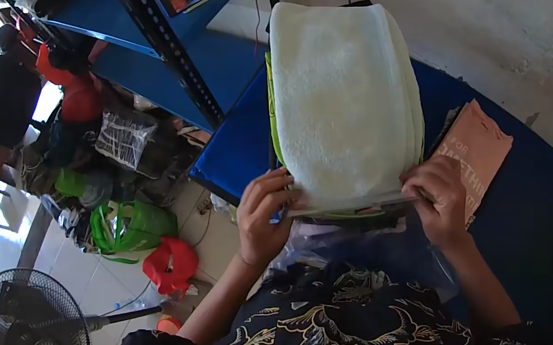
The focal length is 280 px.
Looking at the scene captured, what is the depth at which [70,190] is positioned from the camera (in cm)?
112.7

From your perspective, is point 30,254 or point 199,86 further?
point 30,254

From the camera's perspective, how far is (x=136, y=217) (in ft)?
3.729

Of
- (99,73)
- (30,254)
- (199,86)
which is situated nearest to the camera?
(199,86)

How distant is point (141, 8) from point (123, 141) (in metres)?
0.887

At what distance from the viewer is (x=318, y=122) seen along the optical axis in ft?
1.045

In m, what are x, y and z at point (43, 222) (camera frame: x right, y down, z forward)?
(-1.759, 0.417, 1.551)

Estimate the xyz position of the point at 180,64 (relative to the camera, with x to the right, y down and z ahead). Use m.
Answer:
(-0.202, -0.229, 0.537)

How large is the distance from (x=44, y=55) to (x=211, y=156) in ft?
4.281

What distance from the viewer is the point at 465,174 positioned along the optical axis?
0.510 metres

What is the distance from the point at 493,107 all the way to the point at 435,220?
76.9 centimetres

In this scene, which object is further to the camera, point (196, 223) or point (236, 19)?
point (196, 223)

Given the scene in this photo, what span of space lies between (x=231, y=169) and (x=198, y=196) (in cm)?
81.0

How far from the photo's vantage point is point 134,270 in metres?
1.369

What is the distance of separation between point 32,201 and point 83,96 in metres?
1.443

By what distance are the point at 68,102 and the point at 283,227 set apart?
1453mm

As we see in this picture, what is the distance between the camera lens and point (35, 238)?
1.473 meters

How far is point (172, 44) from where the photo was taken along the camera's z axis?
48.5 centimetres

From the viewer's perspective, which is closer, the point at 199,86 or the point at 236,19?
the point at 199,86

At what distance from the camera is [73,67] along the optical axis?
112.3cm

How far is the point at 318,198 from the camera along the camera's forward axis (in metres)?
0.334

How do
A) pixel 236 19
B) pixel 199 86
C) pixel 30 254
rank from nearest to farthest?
pixel 199 86, pixel 236 19, pixel 30 254

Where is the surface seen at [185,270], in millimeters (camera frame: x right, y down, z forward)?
(-446, 493, 1274)
